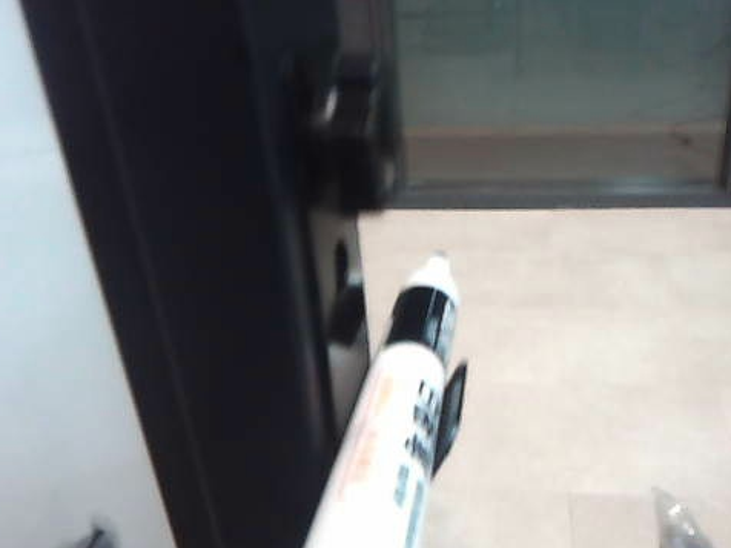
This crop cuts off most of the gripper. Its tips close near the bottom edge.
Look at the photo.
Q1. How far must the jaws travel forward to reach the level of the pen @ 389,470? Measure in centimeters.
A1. 1.0 cm

